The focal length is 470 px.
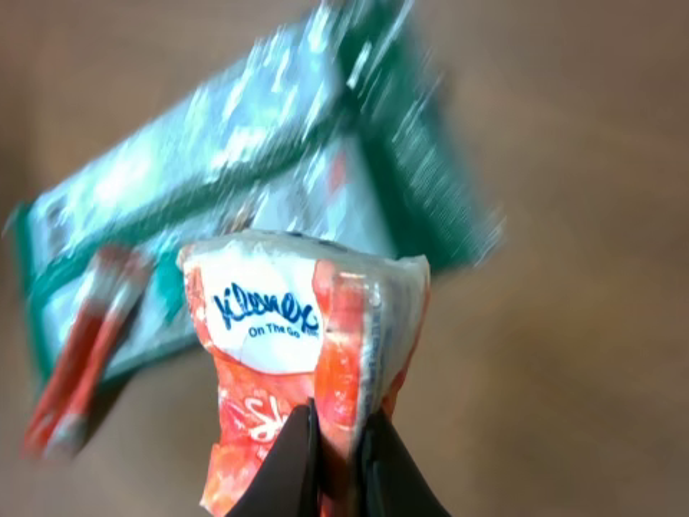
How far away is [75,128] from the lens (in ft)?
1.039

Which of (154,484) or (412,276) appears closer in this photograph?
(412,276)

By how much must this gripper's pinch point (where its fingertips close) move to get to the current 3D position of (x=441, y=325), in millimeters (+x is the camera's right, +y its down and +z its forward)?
(39, -8, 90)

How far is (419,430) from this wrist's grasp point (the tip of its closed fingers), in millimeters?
104

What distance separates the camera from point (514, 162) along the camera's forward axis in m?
0.174

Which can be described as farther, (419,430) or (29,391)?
(29,391)

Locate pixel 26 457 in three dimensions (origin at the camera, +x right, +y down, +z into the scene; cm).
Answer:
(-22.9, 14.3, 33.1)

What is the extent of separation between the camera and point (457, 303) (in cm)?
18.2

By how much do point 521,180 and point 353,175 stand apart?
6.6cm

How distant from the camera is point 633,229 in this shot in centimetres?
15.4

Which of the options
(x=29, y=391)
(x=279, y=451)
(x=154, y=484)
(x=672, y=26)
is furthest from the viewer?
(x=29, y=391)

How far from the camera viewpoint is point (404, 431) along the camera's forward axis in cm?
19.1

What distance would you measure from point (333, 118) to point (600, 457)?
163mm

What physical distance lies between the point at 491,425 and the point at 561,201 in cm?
8.6

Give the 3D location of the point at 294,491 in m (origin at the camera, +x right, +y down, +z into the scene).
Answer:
(-0.006, 0.031, 0.061)

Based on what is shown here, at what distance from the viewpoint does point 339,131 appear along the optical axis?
0.654 feet

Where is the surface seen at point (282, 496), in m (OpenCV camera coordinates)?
(-0.008, 0.031, 0.060)

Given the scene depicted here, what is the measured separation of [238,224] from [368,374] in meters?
0.157

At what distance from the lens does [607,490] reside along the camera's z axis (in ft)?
0.508

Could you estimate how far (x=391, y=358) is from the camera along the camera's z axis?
84mm

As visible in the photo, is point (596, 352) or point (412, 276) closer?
point (412, 276)

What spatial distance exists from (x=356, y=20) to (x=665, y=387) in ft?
0.602

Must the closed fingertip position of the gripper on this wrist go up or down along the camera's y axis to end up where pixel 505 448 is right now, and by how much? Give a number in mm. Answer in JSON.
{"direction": "down", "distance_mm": 36}

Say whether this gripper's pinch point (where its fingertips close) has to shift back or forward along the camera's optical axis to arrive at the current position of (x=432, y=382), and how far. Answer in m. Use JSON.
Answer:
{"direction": "forward", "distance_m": 0.091}

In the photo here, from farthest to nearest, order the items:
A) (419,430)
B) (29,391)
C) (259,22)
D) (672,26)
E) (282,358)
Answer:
1. (29,391)
2. (259,22)
3. (419,430)
4. (672,26)
5. (282,358)

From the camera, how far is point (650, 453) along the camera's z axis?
5.89 inches

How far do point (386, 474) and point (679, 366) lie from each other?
0.129 meters
